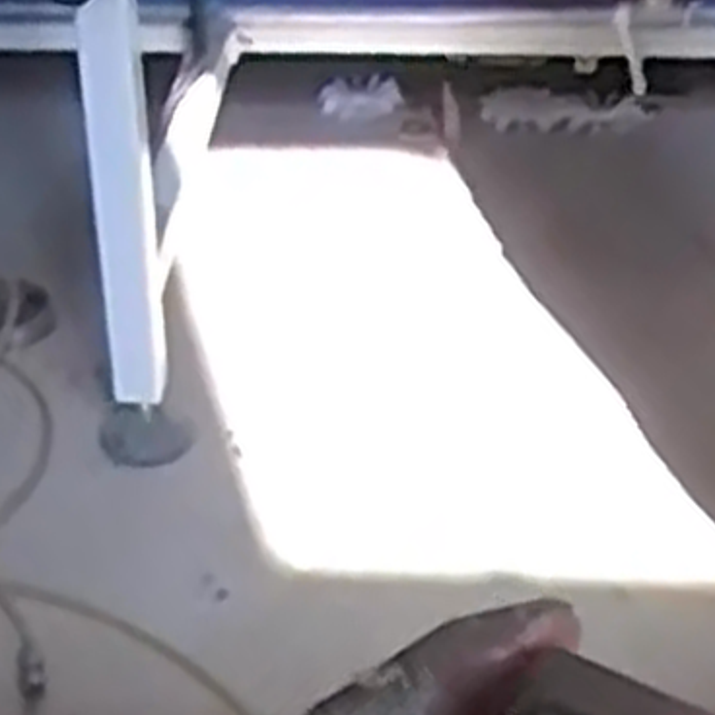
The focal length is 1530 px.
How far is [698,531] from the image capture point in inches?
47.51

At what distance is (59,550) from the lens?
1240 mm

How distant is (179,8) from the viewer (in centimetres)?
147.1

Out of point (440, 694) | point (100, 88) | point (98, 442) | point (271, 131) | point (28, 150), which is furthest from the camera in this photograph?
point (271, 131)

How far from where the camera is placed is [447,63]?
1.614m

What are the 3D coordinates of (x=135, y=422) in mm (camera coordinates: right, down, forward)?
(-185, 54, 1265)

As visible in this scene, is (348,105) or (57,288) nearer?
(57,288)

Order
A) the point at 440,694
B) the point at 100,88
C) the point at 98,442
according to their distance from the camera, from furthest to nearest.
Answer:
the point at 98,442 → the point at 100,88 → the point at 440,694

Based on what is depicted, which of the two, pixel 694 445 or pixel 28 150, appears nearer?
pixel 694 445

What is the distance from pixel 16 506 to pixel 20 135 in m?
0.398

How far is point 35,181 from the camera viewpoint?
1410 millimetres

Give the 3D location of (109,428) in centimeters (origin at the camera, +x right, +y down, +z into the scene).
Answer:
(-20.7, 5.9, 126.7)

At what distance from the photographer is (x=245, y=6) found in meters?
1.477

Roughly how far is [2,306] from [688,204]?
68.4 centimetres

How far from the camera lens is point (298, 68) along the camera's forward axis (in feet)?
5.298

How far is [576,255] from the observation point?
1515mm

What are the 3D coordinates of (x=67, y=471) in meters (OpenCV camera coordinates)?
(-0.241, 0.095, 1.258)

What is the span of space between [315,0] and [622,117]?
357 mm

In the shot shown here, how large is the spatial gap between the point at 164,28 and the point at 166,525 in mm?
519

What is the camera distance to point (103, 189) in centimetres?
109.8

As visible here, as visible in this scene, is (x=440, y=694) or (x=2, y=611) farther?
(x=2, y=611)

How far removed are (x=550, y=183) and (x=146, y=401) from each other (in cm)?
55.6

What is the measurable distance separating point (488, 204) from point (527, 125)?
5.07 inches
